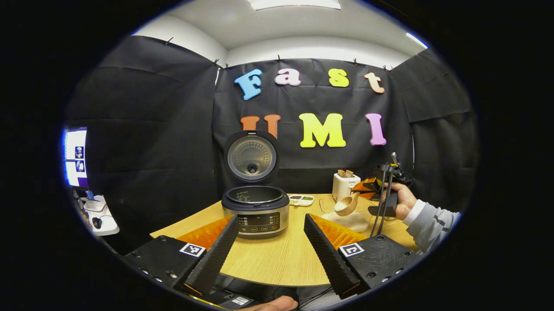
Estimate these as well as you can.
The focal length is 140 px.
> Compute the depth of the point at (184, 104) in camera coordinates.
As far as I can tell, the point at (184, 104) is 824 mm from the camera.
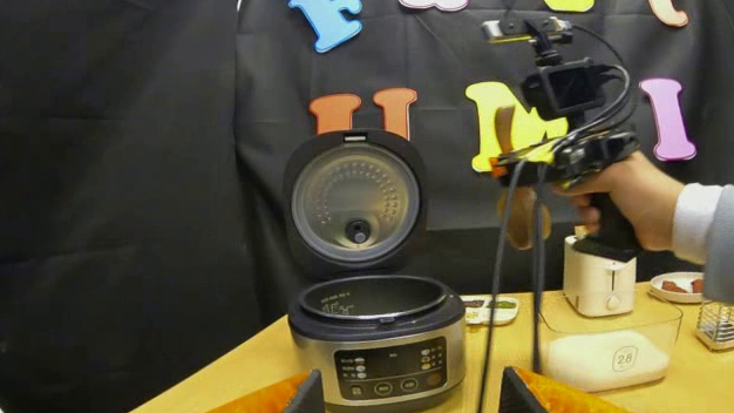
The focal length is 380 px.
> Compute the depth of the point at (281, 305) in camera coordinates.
As far as I can tell, the point at (281, 305) is 1136 mm from the camera.
